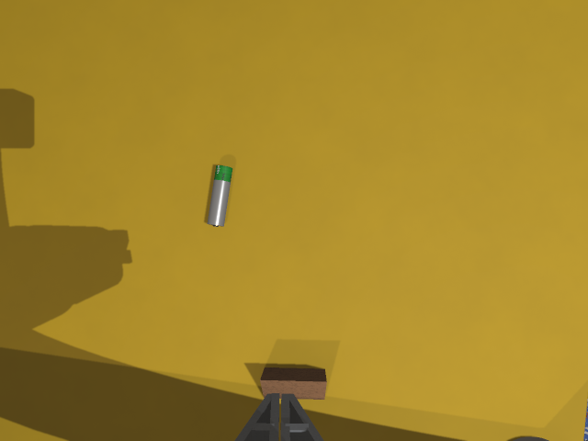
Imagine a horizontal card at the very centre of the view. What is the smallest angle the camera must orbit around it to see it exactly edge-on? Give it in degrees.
86°
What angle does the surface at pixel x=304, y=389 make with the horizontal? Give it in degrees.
55°
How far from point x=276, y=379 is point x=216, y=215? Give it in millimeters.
179 mm
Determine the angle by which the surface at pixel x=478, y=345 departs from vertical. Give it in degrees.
90°
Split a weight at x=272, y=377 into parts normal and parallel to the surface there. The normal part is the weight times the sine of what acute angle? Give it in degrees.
3°
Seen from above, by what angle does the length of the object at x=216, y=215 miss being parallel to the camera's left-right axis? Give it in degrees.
82°
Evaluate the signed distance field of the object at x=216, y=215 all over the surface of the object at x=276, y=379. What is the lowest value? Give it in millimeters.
159 mm
